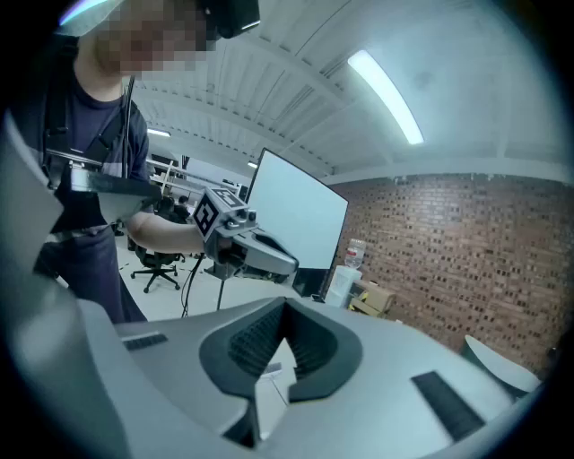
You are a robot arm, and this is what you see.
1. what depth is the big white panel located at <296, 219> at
1.20 m
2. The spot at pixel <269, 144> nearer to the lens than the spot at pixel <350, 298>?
nope
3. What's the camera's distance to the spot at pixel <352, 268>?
1.84 m
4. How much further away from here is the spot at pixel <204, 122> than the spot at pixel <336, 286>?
0.47 m
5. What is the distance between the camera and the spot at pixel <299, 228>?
1.23 m
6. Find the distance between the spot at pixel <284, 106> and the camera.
1.65 m
